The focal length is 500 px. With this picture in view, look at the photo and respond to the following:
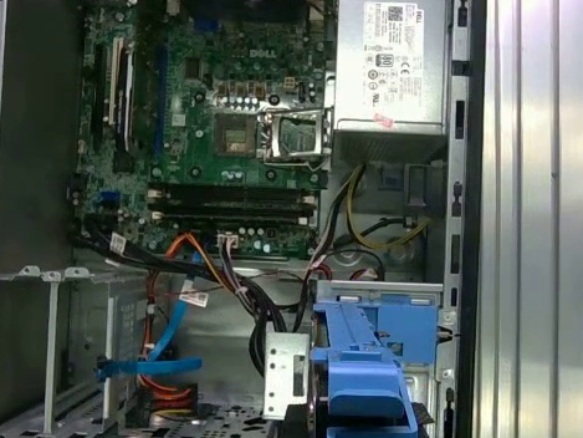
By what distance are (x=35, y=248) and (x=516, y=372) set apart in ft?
1.530

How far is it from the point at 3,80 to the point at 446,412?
1.253 ft

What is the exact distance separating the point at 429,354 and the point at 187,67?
1.170 feet

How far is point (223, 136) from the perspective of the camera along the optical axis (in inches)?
19.46

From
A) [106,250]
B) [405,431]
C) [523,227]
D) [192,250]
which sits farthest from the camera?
[523,227]

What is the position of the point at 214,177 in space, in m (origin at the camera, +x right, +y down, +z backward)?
(-0.075, -0.041, -0.493)

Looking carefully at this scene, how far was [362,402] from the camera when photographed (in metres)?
0.117

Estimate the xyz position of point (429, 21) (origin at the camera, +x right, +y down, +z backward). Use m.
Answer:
(0.098, -0.139, -0.348)

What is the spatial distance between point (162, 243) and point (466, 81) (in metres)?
0.314

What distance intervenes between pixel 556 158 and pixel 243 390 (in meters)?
0.400

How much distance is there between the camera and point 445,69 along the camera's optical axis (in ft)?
1.133

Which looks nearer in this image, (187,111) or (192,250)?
(192,250)

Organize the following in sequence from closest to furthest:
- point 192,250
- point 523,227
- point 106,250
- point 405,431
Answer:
point 405,431 → point 106,250 → point 192,250 → point 523,227

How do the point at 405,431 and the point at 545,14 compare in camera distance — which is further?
the point at 545,14

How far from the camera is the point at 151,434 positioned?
40.1 centimetres

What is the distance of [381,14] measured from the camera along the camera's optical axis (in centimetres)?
35.0

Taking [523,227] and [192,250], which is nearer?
[192,250]

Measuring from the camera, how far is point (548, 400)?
482mm

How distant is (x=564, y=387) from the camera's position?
481mm

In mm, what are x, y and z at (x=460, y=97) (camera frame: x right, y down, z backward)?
(116, -83, -334)

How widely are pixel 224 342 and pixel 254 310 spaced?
0.096 meters

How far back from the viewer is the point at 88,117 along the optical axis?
504 mm

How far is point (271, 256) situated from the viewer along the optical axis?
0.488 m
